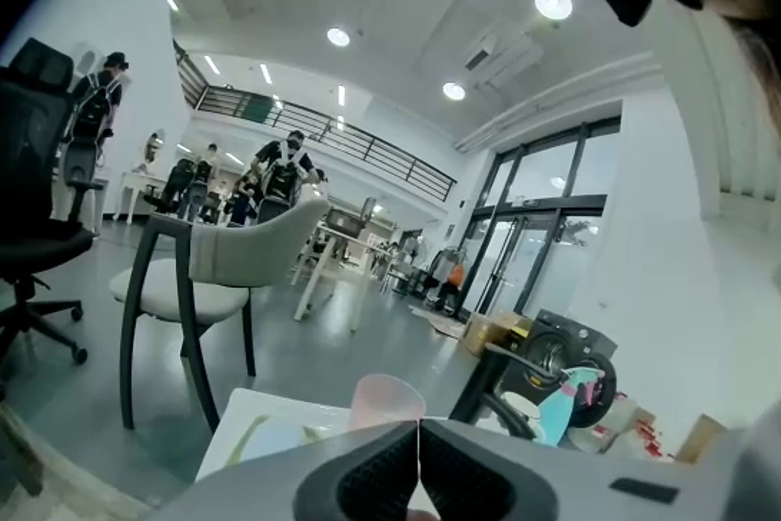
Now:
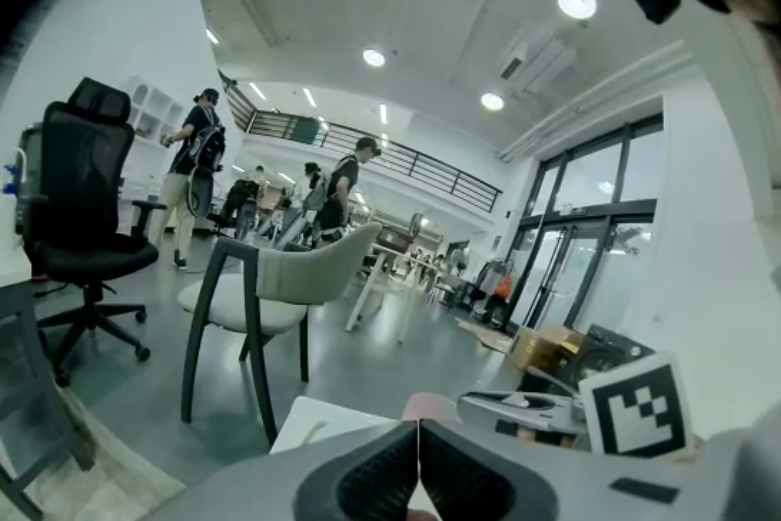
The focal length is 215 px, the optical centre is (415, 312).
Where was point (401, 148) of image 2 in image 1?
[357, 131]
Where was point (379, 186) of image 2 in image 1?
[333, 170]
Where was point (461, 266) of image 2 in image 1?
[414, 254]
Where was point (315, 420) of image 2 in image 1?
[255, 413]
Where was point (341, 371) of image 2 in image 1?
[290, 363]
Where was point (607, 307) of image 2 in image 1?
[554, 293]
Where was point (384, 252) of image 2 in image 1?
[334, 237]
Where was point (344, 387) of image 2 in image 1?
[293, 379]
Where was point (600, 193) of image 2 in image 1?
[551, 187]
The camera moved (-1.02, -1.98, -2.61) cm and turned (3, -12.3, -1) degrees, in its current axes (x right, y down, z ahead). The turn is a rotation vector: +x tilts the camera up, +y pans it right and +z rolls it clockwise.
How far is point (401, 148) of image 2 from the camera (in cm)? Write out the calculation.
Same point in image 1: (357, 131)
Lens distortion: too large to triangulate
Depth by eye ≈ 502.4 cm
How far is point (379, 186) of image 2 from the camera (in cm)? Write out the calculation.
Same point in image 1: (333, 170)
Lens distortion: too large to triangulate
Depth by eye ≈ 526.0 cm
